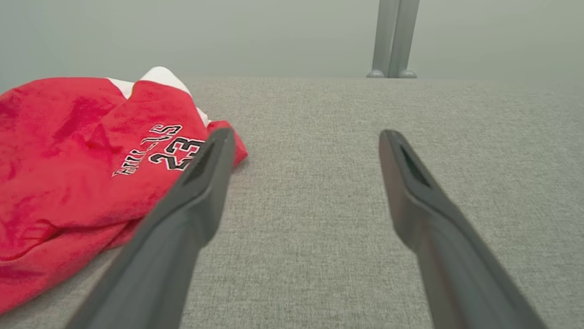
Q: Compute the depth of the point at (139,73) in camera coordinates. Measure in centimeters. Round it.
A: 74 cm.
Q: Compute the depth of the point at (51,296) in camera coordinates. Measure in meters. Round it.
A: 0.20 m.
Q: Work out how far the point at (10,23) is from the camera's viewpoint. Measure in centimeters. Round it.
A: 68 cm.
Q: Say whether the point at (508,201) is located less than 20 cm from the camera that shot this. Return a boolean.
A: False
